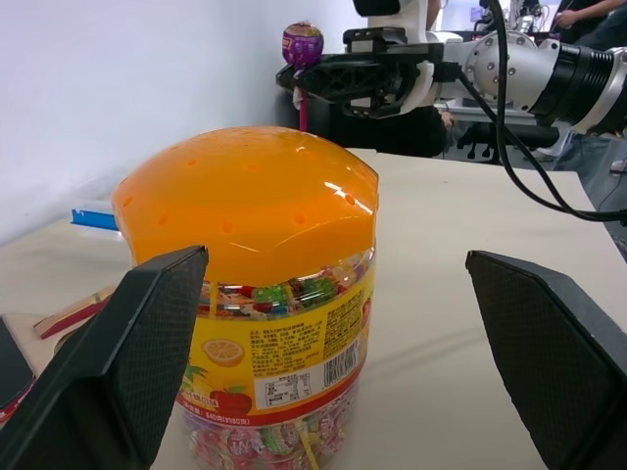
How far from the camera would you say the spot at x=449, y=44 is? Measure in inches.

11.2

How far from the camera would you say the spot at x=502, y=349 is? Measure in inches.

3.3

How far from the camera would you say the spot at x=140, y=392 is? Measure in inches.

2.5

